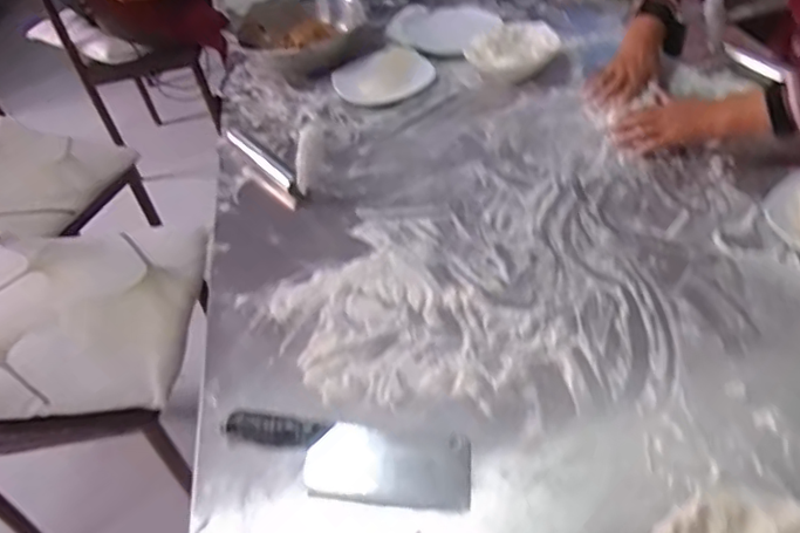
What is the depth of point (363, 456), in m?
0.683
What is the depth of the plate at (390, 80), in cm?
127.4
